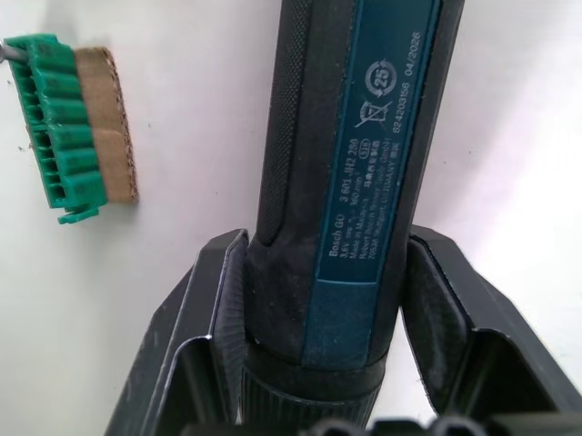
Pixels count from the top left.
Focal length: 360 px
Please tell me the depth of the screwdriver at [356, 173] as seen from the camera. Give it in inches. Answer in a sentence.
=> The screwdriver at [356, 173] sits 2.7 in from the camera.
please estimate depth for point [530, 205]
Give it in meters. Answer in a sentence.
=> In this image, the depth of point [530, 205] is roughly 0.102 m.
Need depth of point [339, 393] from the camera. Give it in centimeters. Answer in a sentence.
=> From where the picture was taken, point [339, 393] is about 8.2 cm away.
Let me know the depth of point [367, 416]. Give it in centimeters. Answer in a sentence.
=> Point [367, 416] sits 9.0 cm from the camera.
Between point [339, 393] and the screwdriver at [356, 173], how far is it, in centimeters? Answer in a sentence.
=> As the crow flies, the screwdriver at [356, 173] to point [339, 393] is 5.2 cm.
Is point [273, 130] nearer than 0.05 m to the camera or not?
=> No
